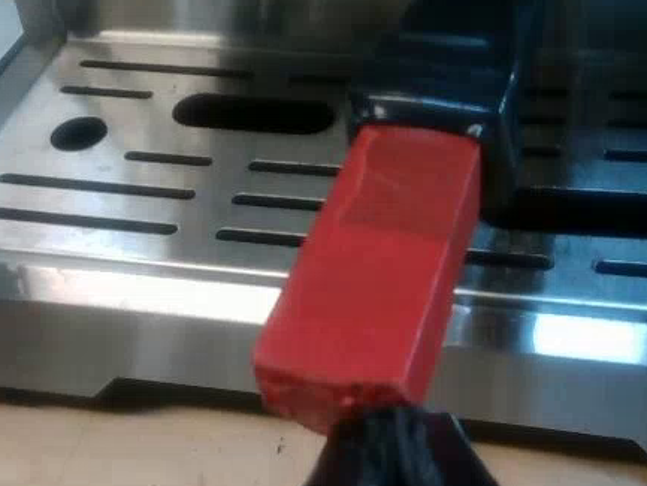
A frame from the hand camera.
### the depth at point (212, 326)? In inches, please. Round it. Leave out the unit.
10

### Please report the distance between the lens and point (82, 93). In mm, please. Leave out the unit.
355

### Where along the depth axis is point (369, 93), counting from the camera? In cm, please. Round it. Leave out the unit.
17

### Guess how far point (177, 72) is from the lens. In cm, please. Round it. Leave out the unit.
36

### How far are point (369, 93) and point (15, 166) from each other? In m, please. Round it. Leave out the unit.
0.19

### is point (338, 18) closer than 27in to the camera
Yes

